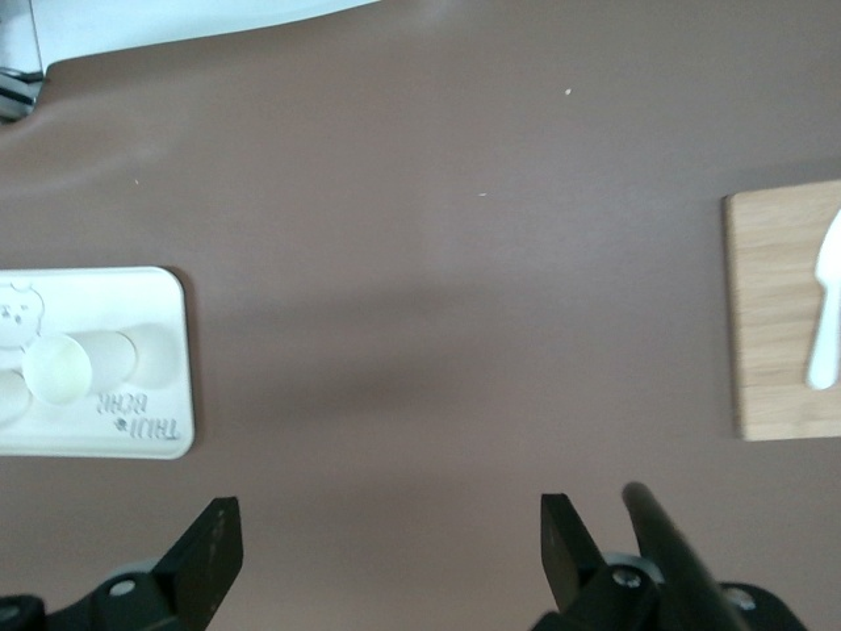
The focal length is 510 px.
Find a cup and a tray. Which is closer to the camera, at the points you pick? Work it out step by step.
Cup: at (59, 368), depth ≈ 51.3 cm
Tray: at (158, 448), depth ≈ 58.8 cm
Depths: 51.3 < 58.8
Closer to the camera: cup
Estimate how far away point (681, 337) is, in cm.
50.0
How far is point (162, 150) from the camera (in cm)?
55.3
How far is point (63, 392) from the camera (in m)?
0.509
